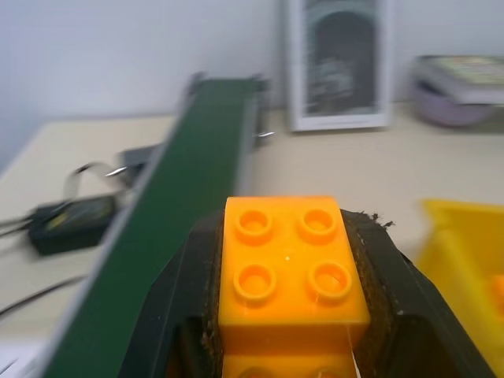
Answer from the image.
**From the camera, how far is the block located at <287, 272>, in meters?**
It's 0.072 m away.

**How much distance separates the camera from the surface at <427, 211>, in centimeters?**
The camera is 22.9 cm from the surface at <427, 211>.

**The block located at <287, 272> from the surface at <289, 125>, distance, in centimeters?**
Approximately 47.0 cm.

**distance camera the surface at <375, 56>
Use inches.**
Roughly 19.4 in.

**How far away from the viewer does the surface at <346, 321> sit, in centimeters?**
Somewhere near 6.4 cm.

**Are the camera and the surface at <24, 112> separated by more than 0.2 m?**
yes

